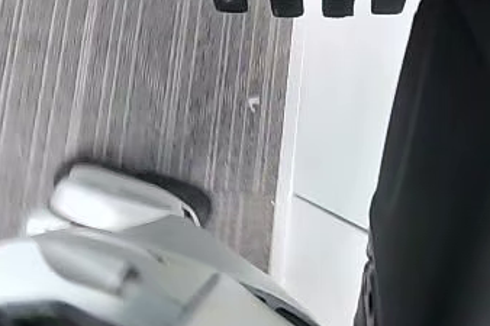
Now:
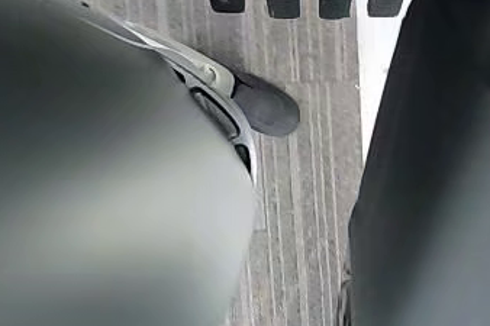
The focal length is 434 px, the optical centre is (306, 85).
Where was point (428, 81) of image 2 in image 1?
on the gripper
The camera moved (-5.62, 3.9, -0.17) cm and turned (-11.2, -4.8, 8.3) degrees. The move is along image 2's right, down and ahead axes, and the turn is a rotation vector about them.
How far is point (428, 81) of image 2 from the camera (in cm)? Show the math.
Same point in image 1: it moves with the camera, so can't triangulate
Depth by eye ≈ 5.2 cm
